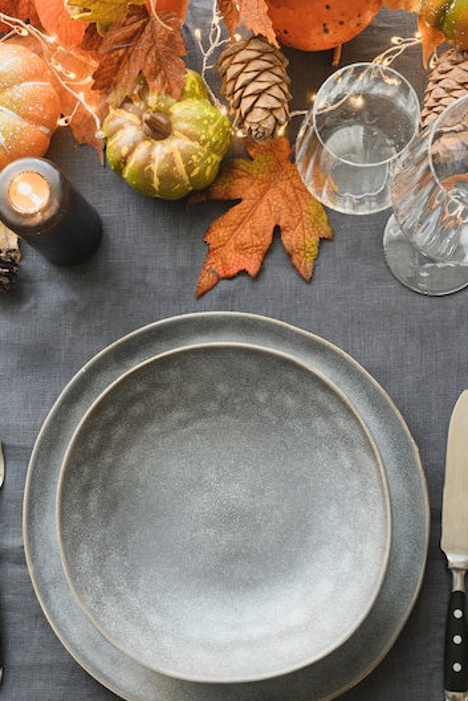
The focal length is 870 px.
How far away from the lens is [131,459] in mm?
846

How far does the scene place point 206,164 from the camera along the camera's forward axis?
86 centimetres

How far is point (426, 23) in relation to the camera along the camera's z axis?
87 cm

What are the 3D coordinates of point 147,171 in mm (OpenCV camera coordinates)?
(-85, -176, 851)

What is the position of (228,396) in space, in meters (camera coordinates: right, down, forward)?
(-0.01, 0.05, 0.85)

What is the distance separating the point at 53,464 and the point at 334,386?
0.95 ft

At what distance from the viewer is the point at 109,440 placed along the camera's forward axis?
0.84 metres

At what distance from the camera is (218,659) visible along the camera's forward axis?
0.81 m

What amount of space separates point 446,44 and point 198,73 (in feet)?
0.89

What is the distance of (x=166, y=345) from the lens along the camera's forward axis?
864 millimetres

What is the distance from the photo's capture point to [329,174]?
2.74ft

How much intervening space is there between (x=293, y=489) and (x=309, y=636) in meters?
0.14

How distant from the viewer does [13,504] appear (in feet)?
2.86

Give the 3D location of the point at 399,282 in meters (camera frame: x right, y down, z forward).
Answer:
(0.17, -0.07, 0.89)

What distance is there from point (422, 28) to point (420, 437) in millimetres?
416

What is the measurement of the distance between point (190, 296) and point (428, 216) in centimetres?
26

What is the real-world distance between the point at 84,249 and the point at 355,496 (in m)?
0.37

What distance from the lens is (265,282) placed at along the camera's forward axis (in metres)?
0.90

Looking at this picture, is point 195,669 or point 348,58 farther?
point 348,58
